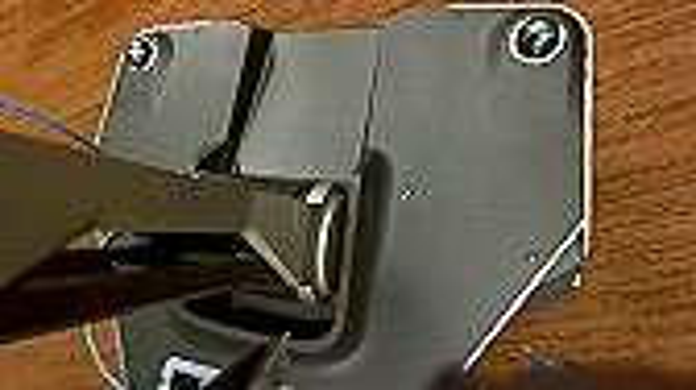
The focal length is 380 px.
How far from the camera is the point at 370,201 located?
411mm

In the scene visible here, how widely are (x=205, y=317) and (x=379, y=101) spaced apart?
0.322 metres

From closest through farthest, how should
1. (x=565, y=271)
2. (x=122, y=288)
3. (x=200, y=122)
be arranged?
(x=122, y=288) < (x=565, y=271) < (x=200, y=122)

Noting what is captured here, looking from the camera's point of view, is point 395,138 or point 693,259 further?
point 693,259

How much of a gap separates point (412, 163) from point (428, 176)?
0.023m

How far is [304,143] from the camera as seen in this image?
0.490 meters

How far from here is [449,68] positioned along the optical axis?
0.426 m

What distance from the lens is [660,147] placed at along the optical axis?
1.816 ft

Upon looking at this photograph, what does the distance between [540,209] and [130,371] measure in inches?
20.65

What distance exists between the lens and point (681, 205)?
0.532m

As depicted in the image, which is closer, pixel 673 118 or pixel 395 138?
pixel 395 138

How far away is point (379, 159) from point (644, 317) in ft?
1.571

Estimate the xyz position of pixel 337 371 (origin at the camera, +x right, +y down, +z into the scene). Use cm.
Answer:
(-1.0, 18.0, 38.2)

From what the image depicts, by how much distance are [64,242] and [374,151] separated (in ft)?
1.034

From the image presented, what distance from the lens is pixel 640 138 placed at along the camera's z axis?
0.564m

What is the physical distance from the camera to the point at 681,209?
0.532 metres

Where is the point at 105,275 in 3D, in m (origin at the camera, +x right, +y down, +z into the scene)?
(-0.124, 0.042, 0.192)

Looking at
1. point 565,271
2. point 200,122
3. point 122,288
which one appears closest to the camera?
point 122,288

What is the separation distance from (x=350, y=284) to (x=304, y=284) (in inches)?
2.59

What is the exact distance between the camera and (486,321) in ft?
1.197

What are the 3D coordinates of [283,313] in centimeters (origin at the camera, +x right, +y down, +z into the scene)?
(-7.0, 13.1, 41.4)

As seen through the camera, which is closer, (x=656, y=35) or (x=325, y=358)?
(x=325, y=358)

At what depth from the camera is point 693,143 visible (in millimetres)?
524
